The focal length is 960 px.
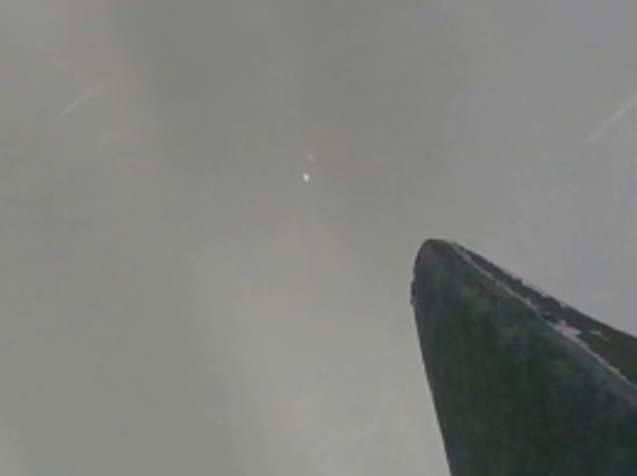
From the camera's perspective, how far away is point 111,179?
0.855 ft

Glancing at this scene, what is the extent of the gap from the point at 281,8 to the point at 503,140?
65 millimetres

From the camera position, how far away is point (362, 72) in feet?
0.81

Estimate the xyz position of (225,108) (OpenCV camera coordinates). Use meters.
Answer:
(-0.025, -0.034, 0.253)

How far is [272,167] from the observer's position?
256mm

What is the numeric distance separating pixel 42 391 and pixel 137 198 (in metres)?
0.07

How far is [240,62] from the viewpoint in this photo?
0.25 m

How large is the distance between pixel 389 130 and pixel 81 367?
111 millimetres

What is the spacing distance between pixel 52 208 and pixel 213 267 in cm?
4.9

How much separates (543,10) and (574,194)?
4.6 centimetres

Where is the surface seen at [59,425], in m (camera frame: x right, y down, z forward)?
(-0.076, 0.055, 0.280)

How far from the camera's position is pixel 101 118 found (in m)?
0.26

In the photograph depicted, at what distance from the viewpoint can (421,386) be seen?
0.27 m

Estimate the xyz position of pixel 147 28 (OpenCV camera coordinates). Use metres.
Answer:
(-0.045, -0.056, 0.250)

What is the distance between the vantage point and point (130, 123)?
0.841ft

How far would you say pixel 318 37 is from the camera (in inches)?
9.72

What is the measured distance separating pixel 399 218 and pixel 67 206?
9.1 cm

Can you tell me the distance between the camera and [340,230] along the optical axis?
0.26 metres
